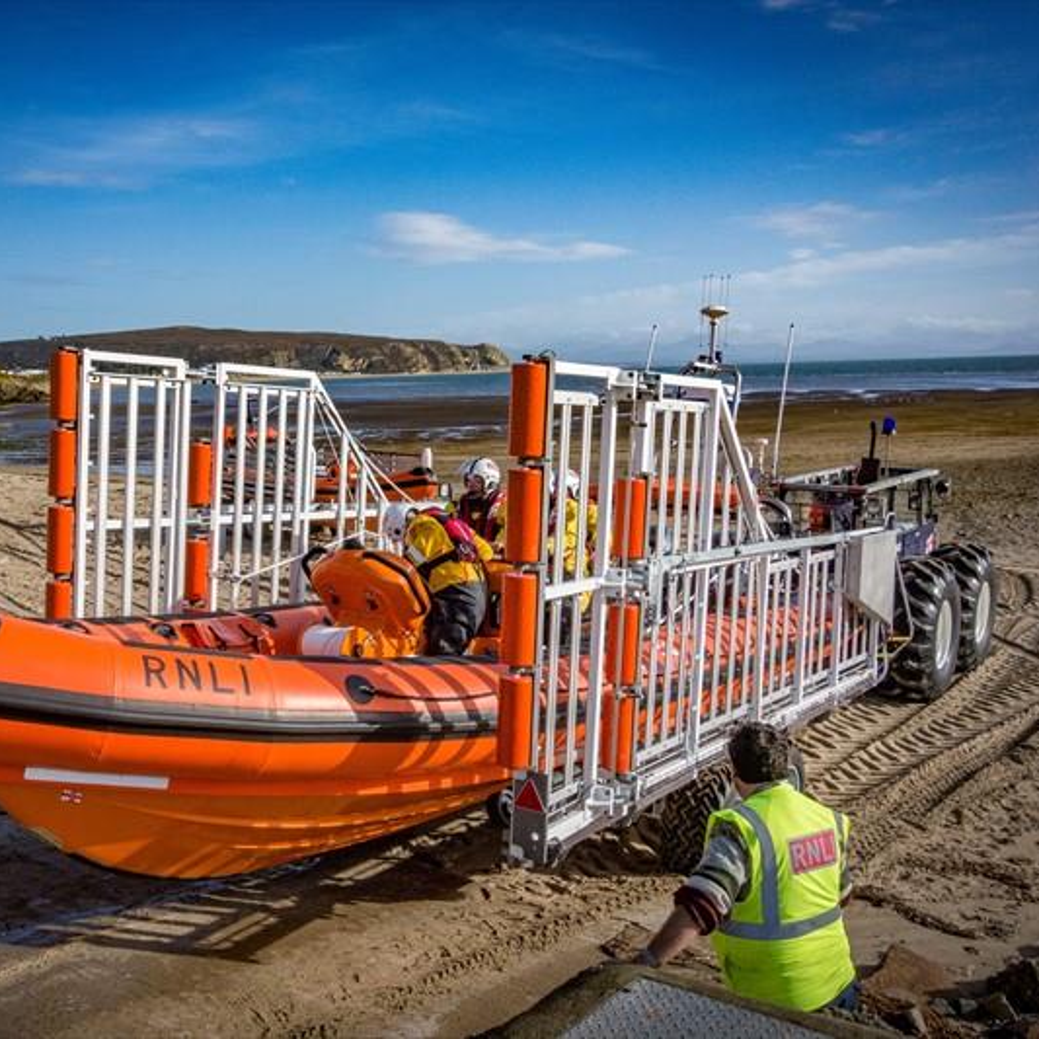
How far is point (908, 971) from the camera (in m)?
3.807
